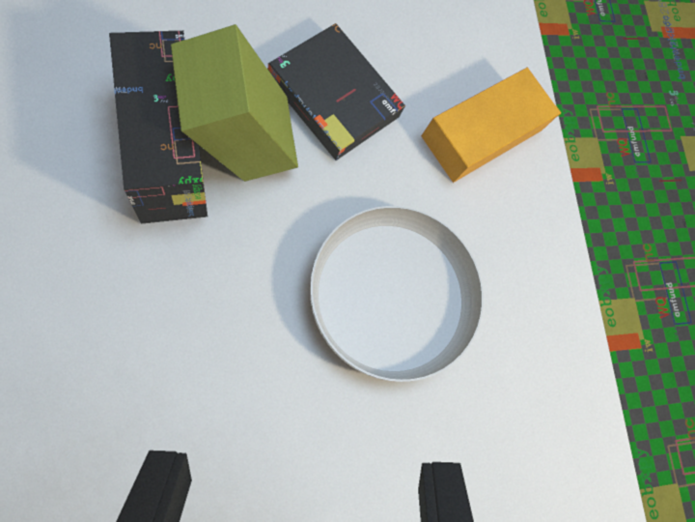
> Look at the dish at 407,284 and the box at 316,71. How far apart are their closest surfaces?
4.2 cm.
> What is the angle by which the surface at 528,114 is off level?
0°.
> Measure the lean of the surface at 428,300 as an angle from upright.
90°.
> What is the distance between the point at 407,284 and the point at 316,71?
14.7 cm.
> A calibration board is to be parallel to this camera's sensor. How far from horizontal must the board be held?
18°.
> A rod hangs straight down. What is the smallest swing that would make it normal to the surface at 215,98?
24°.
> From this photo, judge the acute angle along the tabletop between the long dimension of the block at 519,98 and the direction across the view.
33°.
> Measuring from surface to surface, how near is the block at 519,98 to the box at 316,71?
1.9 cm.
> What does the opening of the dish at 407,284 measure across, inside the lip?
10.2 cm.
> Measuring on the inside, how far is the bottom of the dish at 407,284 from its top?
1.8 cm.
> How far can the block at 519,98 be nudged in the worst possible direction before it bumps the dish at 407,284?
3.8 cm.
